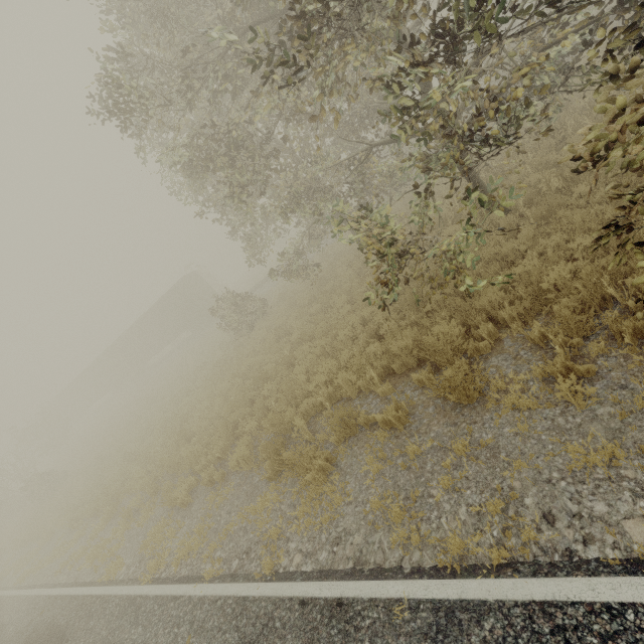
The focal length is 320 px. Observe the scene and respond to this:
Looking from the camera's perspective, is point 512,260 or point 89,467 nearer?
point 512,260

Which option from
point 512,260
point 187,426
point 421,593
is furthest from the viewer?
point 187,426

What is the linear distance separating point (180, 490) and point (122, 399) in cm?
3110

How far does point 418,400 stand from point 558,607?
321cm

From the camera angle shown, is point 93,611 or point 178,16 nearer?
point 93,611

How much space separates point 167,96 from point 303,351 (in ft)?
26.0

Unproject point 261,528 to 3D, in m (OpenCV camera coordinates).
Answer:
(-1.11, 3.76, 5.85)

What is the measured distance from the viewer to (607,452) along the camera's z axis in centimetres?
326

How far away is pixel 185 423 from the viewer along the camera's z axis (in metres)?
13.1

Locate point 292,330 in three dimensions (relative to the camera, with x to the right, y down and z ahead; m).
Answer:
(-1.25, 0.36, 13.61)

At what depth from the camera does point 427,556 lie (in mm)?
3639

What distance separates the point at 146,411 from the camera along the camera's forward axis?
799 inches

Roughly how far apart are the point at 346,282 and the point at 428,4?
10023mm

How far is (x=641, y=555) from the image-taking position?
260 centimetres

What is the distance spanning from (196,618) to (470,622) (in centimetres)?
435

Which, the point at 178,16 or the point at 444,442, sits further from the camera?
the point at 178,16

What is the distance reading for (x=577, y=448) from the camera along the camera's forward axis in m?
3.42

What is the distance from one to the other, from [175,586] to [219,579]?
1260 millimetres

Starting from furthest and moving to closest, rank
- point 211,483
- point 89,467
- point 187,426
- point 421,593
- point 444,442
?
point 89,467, point 187,426, point 211,483, point 444,442, point 421,593

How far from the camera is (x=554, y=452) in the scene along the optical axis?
362 cm

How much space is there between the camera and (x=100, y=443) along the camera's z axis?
23.2 metres
